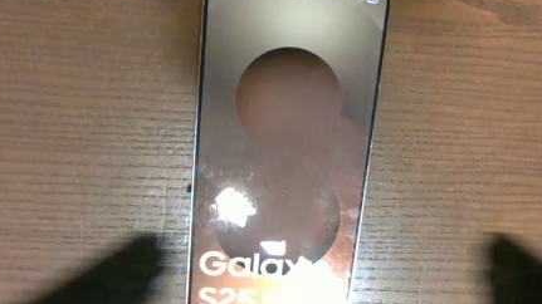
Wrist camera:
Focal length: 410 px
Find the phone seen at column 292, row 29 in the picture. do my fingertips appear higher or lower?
Lower
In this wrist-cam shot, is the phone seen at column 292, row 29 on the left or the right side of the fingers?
Left
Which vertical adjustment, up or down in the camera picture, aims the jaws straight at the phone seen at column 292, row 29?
Up
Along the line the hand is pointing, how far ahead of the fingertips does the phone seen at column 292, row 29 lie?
9.8 centimeters
